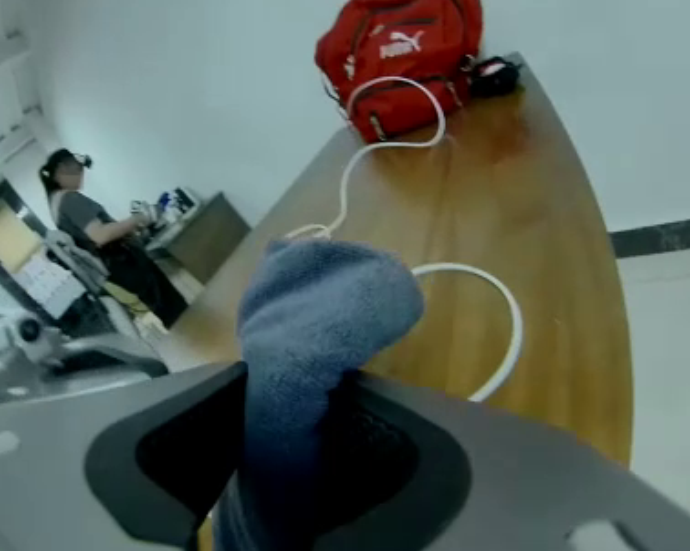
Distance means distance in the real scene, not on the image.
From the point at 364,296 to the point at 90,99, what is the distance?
242.5cm

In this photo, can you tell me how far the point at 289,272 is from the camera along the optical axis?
10.0cm

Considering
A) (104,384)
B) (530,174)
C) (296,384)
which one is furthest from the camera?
(530,174)

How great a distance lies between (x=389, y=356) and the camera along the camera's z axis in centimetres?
22.2

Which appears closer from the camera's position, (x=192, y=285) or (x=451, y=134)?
(x=451, y=134)

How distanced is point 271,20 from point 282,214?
26.56 inches

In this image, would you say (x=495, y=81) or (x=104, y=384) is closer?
(x=104, y=384)

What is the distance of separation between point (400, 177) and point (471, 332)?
281mm

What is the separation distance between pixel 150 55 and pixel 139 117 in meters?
0.49

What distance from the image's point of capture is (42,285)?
7.495 ft

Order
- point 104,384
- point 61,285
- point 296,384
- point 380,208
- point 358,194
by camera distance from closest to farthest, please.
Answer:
point 296,384 < point 104,384 < point 380,208 < point 358,194 < point 61,285

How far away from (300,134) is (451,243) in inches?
35.50

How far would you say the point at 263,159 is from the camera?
1138mm

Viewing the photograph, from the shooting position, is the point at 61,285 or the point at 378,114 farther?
the point at 61,285

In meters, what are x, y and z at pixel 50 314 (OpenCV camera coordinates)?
(-3.744, 0.687, 2.369)

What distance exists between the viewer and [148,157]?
1.44m

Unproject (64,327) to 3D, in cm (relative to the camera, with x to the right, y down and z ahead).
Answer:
(-359.3, 85.3, 250.9)

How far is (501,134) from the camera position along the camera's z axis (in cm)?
33.7

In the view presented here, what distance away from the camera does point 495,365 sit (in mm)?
174

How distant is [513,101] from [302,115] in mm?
743

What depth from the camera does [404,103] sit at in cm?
45.8

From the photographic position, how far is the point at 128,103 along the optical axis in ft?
3.63

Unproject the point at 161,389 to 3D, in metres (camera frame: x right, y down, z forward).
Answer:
(-0.049, 0.033, 0.064)
